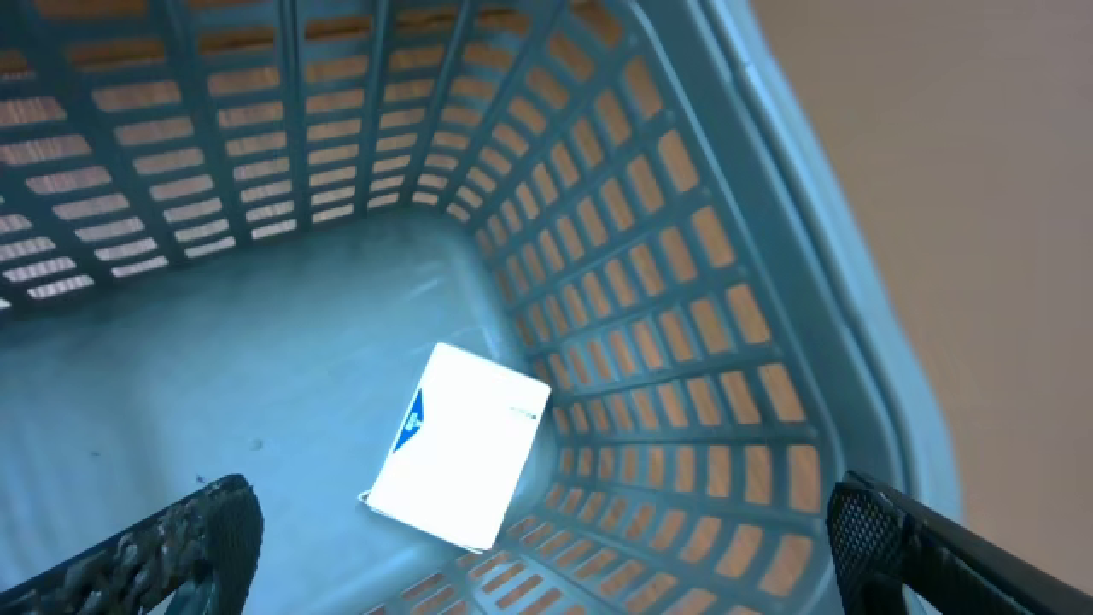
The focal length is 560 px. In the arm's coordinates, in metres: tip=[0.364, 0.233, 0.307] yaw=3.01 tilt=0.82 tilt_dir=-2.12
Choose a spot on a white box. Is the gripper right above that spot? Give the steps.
White box: pixel (450, 472)
Where the gripper would land: (367, 475)
Gap right in the picture ≈ 0.046 m
Gap up in the picture ≈ 0.002 m
Picture right, in the arm's axes = (cos(yaw), sin(yaw)) = (cos(3.01), sin(3.01)) = (-0.991, 0.131)
Picture up, in the arm's axes = (-sin(yaw), cos(yaw)) = (-0.131, -0.991)
Move = gap right × picture right + gap up × picture up = 0.046 × (-0.991, 0.131) + 0.002 × (-0.131, -0.991) = (-0.046, 0.004) m
New position = tip + move = (0.364, 0.233) + (-0.046, 0.004) = (0.318, 0.237) m
Distance to move = √((-0.046)² + 0.004²) = 0.046 m
Lined up (within 0.02 m)? 0.046 ≥ 0.02, so no
